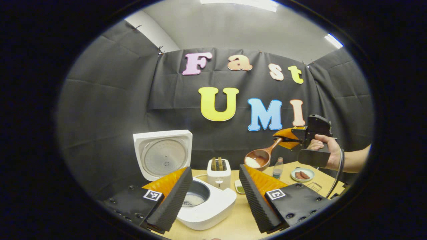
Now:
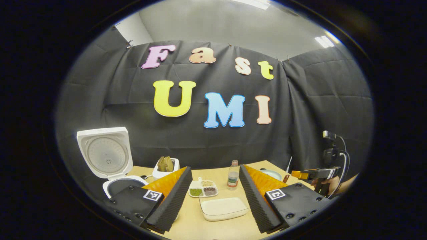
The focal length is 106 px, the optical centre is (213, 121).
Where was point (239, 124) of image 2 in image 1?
[277, 127]
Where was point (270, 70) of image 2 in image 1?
[299, 74]
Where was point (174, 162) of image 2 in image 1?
[224, 163]
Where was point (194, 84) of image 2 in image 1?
[237, 90]
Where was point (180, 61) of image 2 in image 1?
[220, 69]
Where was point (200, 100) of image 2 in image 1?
[243, 105]
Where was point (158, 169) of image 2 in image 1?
[212, 169]
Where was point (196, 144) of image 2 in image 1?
[240, 146]
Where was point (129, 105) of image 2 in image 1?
[174, 110]
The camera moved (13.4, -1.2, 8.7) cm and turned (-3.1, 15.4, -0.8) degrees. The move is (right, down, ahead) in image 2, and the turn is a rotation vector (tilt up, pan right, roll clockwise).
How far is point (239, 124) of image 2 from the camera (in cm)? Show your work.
Match in image 1: (277, 127)
Lens distortion: too large to triangulate
Depth by eye ≈ 92.0 cm
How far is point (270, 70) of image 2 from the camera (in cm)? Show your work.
Match in image 1: (299, 74)
Lens distortion: too large to triangulate
Depth by eye ≈ 97.3 cm
